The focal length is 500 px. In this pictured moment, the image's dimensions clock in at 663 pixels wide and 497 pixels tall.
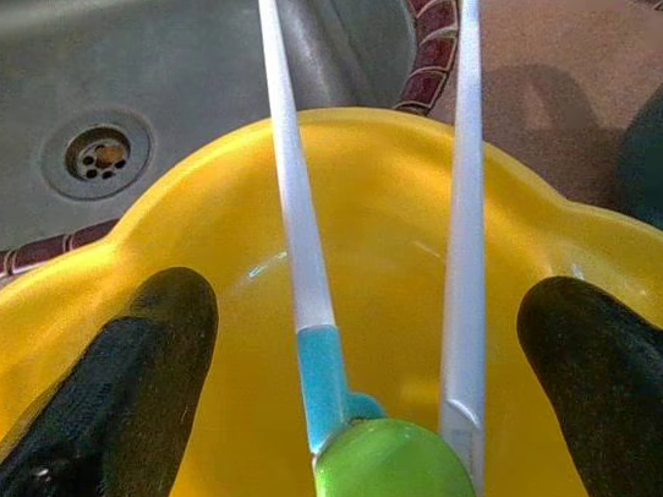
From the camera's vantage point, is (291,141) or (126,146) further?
(126,146)

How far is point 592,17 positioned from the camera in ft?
0.688

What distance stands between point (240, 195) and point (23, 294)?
2.00 inches

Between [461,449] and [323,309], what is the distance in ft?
0.105

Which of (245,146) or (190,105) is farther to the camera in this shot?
(190,105)

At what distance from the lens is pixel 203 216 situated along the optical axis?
0.117 metres

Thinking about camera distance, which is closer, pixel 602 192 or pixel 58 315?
pixel 58 315

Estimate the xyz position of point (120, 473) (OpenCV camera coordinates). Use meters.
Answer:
(-0.027, 0.028, 0.060)

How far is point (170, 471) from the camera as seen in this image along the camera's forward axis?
0.251 ft

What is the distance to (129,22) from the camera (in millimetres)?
421

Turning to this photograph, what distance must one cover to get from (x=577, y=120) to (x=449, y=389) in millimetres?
152

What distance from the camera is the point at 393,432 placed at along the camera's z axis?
0.230 feet

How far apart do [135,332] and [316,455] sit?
0.108ft

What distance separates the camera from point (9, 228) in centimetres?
36.0

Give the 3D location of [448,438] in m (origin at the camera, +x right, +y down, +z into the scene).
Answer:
(0.018, 0.030, 0.075)

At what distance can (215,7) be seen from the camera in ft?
1.389

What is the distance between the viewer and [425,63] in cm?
20.5

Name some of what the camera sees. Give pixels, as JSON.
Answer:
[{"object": "yellow scalloped plastic bowl", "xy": [234, 290]}]
